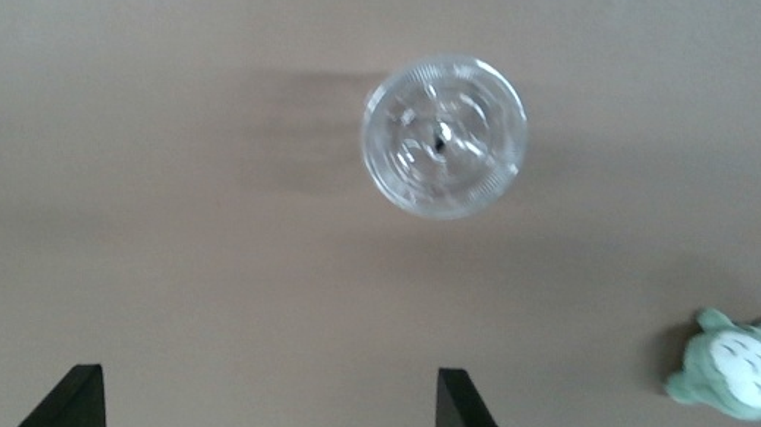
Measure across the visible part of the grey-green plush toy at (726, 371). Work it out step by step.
Actual size ≈ 7.8 cm
Endpoints: (721, 410), (733, 323)
Size in the image = √((733 − 721)² + (410 − 323)²) = 88 px
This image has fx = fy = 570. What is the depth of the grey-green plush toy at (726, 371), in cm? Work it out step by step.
Distance from the camera = focal length × actual size ÷ size in the image = 570 × 7.8 ÷ 88 = 50.5 cm
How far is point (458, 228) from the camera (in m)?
0.508
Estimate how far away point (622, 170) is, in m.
0.496
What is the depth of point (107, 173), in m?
0.488
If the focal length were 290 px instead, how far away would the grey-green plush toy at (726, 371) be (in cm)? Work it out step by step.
Distance from the camera = focal length × actual size ÷ size in the image = 290 × 7.8 ÷ 88 = 25.7 cm
